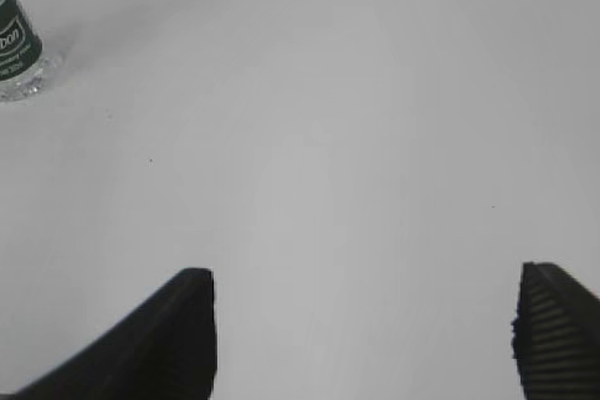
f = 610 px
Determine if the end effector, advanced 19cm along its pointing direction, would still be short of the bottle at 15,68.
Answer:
yes
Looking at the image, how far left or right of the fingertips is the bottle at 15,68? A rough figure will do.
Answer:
left 10in
